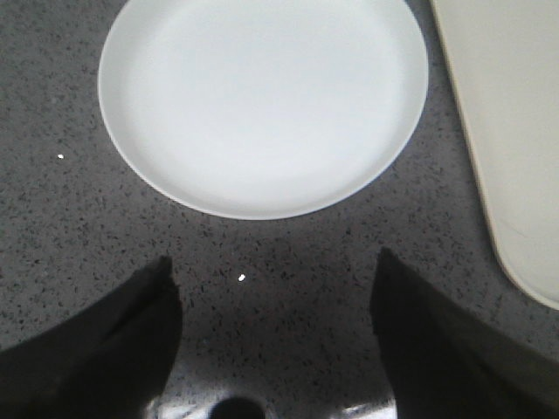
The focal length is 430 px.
What's the range from the camera to the spot at (x=530, y=77)? A rough figure will do.
25 centimeters
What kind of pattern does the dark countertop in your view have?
Light speckles
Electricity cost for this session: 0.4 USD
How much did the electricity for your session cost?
0.4 USD
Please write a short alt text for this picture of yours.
A gripper's view of an empty white plate on a dark speckled counter.
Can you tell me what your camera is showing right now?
An empty round white plate sits on a dark speckled surface, with part of a cream-coloured item to its right and two blurry dark gripper fingers at the bottom.
what depth is the spot at (x=52, y=80) at
A rough figure will do.
27 centimeters
